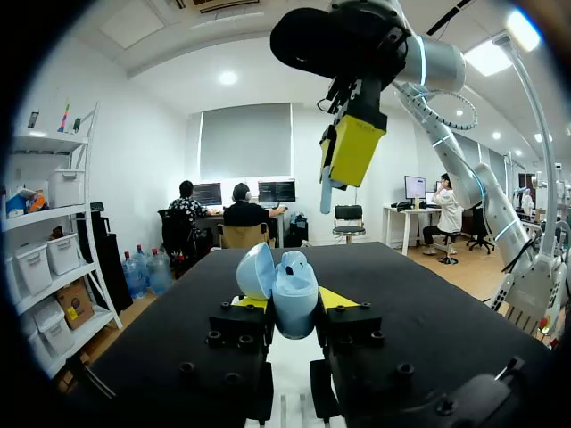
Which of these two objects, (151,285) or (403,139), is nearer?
(151,285)

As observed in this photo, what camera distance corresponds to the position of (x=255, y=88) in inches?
85.77

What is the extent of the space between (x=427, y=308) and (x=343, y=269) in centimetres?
25.7

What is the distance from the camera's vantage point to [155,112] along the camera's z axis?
70.30 inches

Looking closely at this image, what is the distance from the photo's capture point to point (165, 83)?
1.52 metres

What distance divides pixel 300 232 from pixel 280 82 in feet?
6.94

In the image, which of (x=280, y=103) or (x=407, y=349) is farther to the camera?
(x=280, y=103)

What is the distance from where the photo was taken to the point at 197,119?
8.679 ft

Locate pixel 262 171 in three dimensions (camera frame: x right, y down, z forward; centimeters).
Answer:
(-48.1, -69.9, 277.0)

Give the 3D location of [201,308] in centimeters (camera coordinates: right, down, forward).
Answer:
(-18.2, 17.7, 30.5)

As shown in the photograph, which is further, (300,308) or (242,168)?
(242,168)

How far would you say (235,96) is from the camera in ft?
7.66

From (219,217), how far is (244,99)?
1882mm

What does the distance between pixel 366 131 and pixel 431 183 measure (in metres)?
3.63

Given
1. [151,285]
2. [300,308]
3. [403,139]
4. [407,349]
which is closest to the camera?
[300,308]

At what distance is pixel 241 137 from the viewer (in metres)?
2.71

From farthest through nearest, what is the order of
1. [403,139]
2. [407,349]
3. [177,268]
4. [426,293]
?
[403,139]
[177,268]
[426,293]
[407,349]

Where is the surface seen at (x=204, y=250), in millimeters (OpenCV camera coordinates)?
(-1048, 379, 2001)

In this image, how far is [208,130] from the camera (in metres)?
2.67

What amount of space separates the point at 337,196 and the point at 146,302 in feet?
9.36

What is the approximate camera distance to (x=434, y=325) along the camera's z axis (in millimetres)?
204

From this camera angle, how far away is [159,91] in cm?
162.6

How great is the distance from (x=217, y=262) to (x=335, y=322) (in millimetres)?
567
